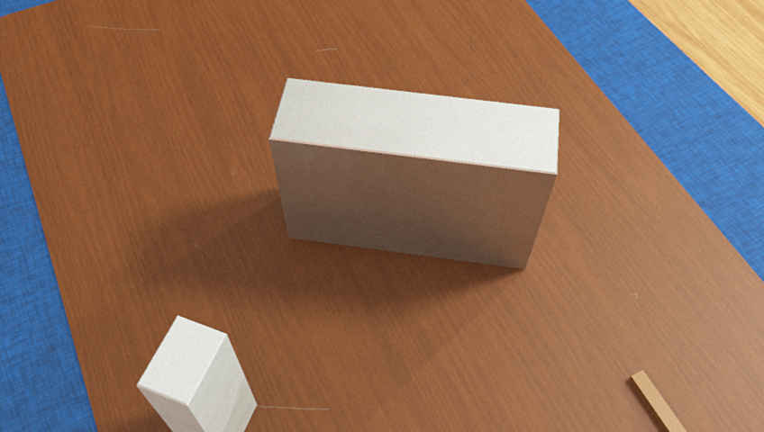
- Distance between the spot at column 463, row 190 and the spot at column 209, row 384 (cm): 17 centimeters
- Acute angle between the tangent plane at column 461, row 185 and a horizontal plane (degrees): 90 degrees
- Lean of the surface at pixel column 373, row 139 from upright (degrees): 90 degrees
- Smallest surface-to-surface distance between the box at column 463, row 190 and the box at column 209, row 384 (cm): 11 centimeters
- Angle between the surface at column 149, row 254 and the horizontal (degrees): 0 degrees
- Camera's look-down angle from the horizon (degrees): 57 degrees
